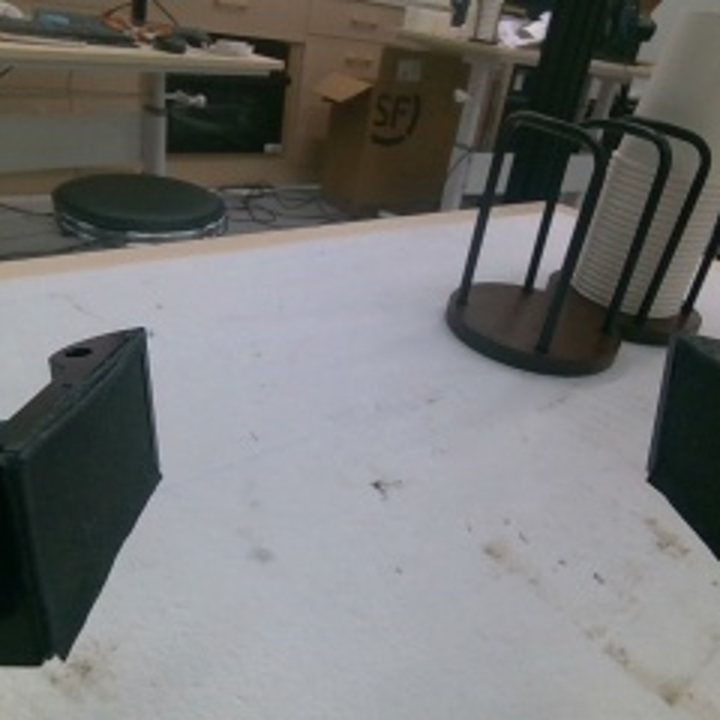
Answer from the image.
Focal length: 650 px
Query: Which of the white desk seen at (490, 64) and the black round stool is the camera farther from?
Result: the white desk
